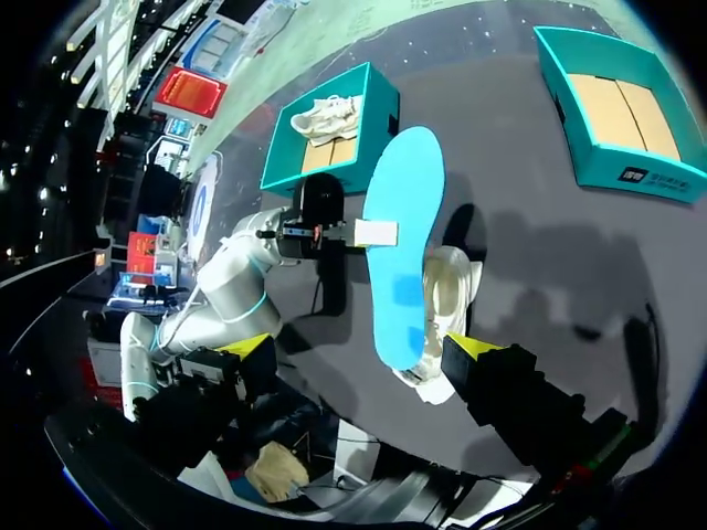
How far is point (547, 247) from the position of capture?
0.304 metres

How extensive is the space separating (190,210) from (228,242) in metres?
6.531

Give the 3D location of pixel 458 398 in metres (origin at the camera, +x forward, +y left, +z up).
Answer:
(0.364, -0.197, -0.282)

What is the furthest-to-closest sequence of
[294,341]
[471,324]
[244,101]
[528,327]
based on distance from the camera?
[244,101]
[294,341]
[471,324]
[528,327]

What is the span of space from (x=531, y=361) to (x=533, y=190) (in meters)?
0.396

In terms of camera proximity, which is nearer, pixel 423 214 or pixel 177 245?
pixel 423 214

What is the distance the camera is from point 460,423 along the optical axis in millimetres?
349

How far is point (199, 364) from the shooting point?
2.40 inches

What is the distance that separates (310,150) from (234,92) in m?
6.184

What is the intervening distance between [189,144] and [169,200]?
6.296 feet

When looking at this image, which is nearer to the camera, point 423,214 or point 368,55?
point 423,214

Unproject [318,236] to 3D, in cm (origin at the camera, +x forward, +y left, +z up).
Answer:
(26.1, 4.5, 1.9)

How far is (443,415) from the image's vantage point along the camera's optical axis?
1.227 ft

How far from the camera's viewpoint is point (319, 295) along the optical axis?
63.0 centimetres

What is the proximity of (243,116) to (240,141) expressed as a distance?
0.640m

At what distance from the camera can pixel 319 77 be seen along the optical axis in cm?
214.9

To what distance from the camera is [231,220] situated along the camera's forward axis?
3176mm

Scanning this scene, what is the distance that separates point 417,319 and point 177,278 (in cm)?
774.1

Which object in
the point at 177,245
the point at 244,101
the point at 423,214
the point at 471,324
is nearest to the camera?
the point at 423,214

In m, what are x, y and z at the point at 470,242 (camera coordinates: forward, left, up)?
(0.399, -0.207, 0.022)

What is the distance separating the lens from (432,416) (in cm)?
38.8

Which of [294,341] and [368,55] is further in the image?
[368,55]

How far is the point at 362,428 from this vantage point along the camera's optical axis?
48.8 cm
